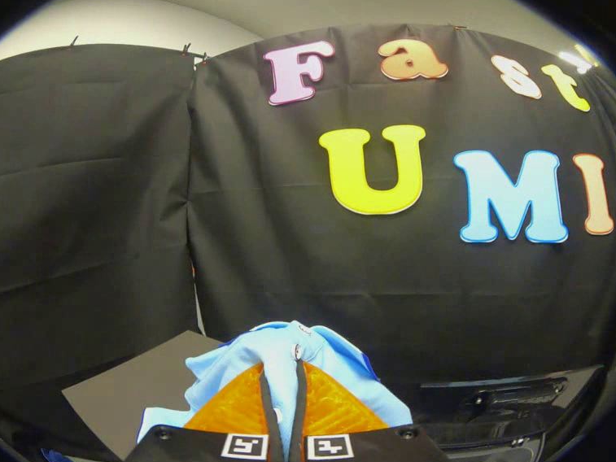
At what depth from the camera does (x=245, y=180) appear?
2.875 feet

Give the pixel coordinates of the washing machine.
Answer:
[495, 418]

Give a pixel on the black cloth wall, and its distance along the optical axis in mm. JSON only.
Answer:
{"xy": [71, 221], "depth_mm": 555}

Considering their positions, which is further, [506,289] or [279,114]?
[279,114]

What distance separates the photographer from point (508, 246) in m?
0.605

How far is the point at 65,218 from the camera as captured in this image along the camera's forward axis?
21.21 inches

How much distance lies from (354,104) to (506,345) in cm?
102.8

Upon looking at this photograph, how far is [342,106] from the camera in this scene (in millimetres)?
806

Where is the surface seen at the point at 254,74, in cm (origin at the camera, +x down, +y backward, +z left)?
(-71.7, -86.2, 19.2)

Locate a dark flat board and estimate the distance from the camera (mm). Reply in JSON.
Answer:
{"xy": [129, 402], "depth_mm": 217}

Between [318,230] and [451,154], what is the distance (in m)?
0.503

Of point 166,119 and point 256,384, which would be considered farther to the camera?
point 166,119

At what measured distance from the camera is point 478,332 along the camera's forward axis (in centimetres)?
65.2

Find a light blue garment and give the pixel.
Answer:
(284, 353)

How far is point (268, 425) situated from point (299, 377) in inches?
1.63

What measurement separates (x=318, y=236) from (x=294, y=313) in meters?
0.327

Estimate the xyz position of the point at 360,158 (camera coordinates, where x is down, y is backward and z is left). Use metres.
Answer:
(-0.265, -0.803, -0.165)

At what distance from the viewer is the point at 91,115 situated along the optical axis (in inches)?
22.73

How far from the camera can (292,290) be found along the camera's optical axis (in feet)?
2.929

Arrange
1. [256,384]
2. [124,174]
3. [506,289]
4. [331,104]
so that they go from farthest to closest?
[331,104] > [124,174] > [506,289] > [256,384]

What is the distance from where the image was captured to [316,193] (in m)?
0.849
